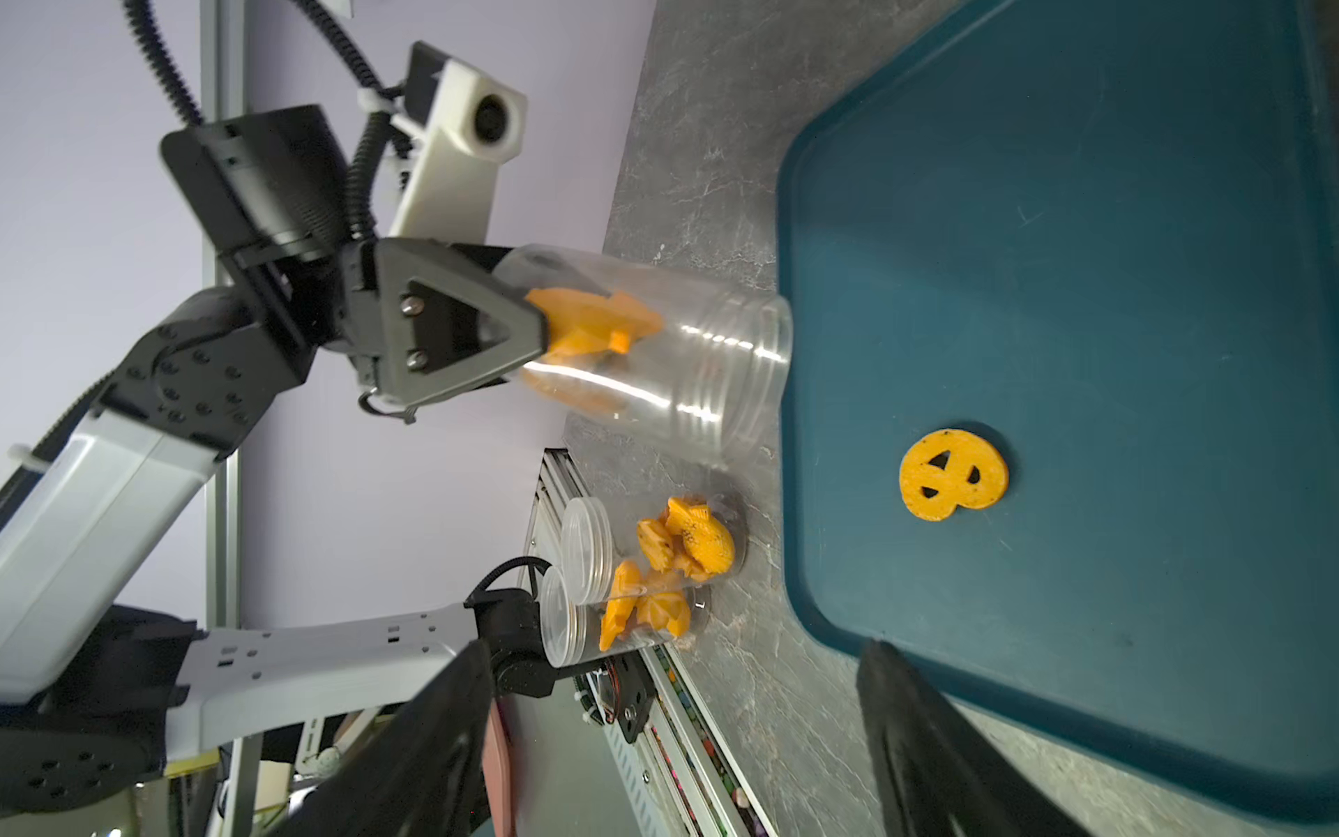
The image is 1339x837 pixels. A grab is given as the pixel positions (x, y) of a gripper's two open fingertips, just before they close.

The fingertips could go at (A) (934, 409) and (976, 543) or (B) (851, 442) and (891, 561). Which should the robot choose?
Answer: A

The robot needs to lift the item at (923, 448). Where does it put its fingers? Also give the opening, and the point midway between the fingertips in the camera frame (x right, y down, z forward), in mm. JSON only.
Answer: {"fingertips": [[932, 412], [977, 539]], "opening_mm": 58, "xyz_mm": [134, 29, 224]}

